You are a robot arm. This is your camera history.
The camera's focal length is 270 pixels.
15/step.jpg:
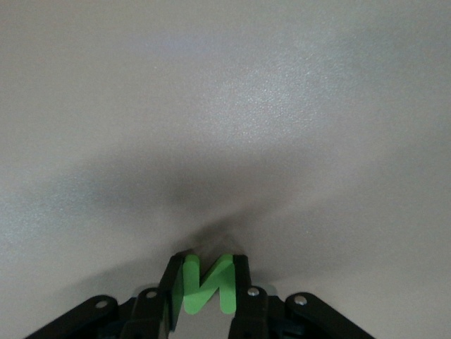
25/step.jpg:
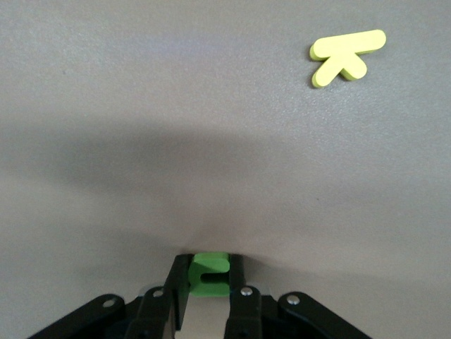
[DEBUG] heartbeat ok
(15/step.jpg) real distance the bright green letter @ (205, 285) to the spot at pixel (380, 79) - 14.6 centimeters
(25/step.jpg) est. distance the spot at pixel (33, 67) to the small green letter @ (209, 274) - 14.4 centimeters
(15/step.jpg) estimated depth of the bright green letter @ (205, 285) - 15.0 centimeters
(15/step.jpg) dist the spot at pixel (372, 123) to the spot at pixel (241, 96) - 7.3 centimeters
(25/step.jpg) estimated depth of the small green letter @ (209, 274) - 15.2 centimeters
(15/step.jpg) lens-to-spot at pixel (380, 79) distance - 14.5 centimeters
